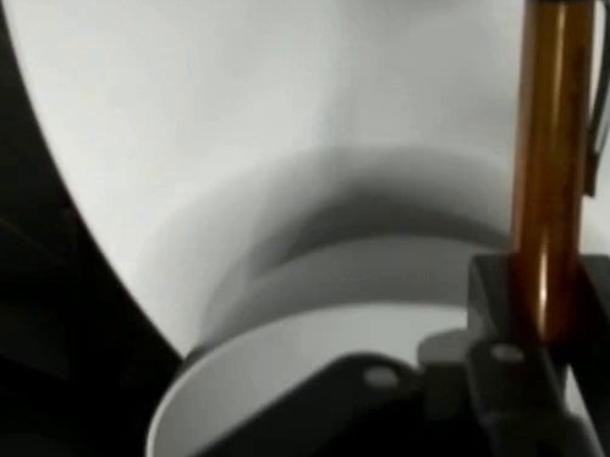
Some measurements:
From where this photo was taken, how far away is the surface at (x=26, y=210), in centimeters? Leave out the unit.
129.9
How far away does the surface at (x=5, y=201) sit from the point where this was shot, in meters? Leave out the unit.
1.293
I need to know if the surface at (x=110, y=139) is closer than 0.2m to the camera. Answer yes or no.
no
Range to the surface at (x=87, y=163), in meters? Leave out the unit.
0.307
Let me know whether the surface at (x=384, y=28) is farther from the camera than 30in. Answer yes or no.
no
